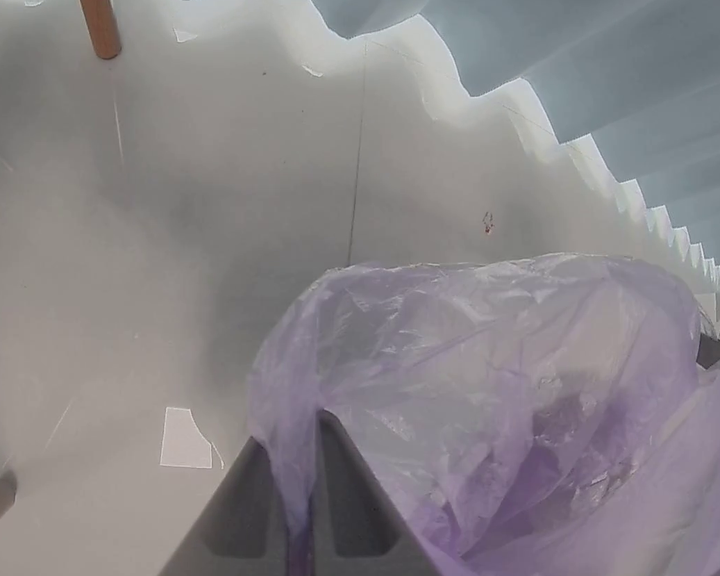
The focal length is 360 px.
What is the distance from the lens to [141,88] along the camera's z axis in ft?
0.87

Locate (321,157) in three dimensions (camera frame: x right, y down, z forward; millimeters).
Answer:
(-38, -136, 358)

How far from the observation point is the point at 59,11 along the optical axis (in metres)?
0.22

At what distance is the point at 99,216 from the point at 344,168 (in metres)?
0.25

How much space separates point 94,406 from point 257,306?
16.8 cm

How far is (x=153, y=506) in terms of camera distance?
0.878ft

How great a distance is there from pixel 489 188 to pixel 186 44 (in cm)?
42.7

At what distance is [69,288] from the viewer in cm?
23.8

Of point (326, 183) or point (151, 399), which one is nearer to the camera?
point (151, 399)

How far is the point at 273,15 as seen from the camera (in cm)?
33.7

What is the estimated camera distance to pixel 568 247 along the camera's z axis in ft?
1.99

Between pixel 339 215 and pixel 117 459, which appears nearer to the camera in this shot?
pixel 117 459

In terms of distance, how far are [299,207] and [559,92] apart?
1.515 ft

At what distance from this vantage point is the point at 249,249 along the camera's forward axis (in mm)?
317

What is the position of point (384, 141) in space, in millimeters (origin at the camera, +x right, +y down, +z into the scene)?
(33, -169, 400)

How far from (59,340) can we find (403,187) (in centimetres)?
38.2

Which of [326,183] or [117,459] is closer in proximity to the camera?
[117,459]

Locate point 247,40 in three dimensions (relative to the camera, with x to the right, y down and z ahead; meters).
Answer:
(-0.115, -0.269, 0.321)

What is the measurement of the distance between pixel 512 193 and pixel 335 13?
35.9 cm

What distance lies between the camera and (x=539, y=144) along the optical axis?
57.8cm

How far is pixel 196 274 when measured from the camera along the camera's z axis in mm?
293
